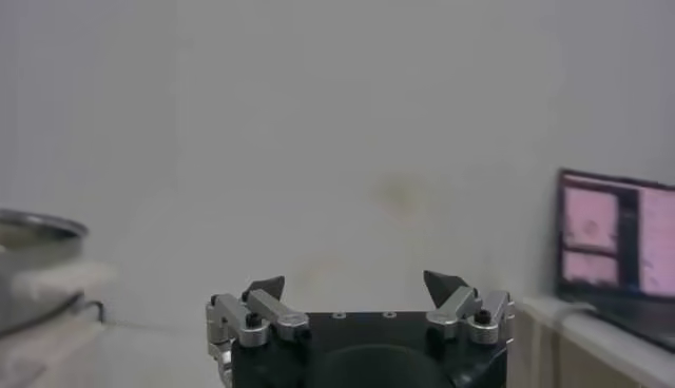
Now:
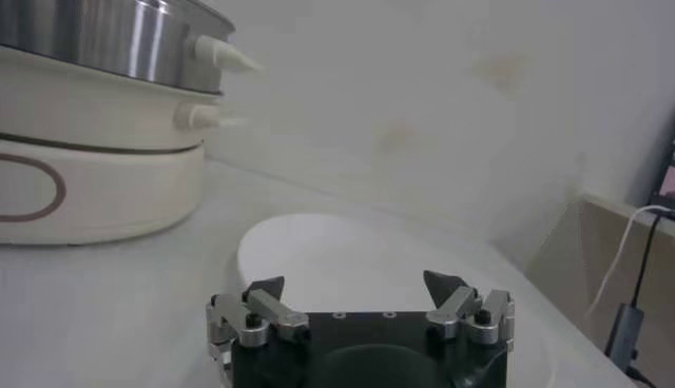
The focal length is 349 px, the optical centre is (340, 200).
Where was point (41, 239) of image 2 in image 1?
out of view
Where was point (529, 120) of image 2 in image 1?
[430, 230]
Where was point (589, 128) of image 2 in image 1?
[486, 227]
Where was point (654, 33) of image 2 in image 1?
[514, 139]
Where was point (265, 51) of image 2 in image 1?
[161, 209]
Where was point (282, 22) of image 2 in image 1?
[174, 181]
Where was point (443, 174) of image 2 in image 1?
[360, 297]
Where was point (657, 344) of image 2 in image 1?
out of view
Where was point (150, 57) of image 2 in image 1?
out of view
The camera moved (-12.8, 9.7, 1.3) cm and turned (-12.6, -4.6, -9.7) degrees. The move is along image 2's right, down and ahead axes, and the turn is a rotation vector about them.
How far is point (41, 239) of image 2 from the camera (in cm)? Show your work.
Same point in image 1: out of view, so can't triangulate
Depth by eye ≈ 27.3 cm
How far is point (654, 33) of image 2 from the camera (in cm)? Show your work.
Same point in image 1: (514, 139)
Lens distortion: small
Without the rotation = (514, 139) rotated by (12.6, 4.6, 9.7) degrees = (578, 88)
Parallax in x = 578 − 654 = -76 px
Pixels from centre = 578 − 340 = 238 px
Depth = (focal length × move right − pixels from centre × move ahead) / parallax = (349 × (-12.8) − 238 × 1.3) / (-76) = (-4467.2 − 309.4) / (-76) = -4776.6 / (-76) = 62.9 cm
